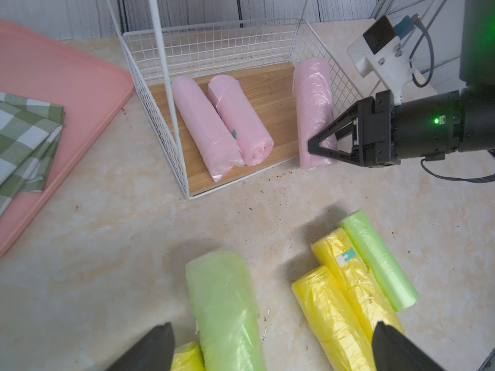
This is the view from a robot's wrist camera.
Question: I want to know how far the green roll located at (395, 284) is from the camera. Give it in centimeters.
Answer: 27.2 centimeters

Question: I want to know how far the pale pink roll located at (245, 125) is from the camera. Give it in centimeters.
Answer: 29.4 centimeters

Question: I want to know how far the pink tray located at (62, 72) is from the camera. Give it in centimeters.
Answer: 31.6 centimeters

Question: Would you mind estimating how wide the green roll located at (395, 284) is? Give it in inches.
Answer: 1.3 inches

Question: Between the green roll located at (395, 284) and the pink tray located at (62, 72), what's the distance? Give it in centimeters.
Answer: 52.9 centimeters

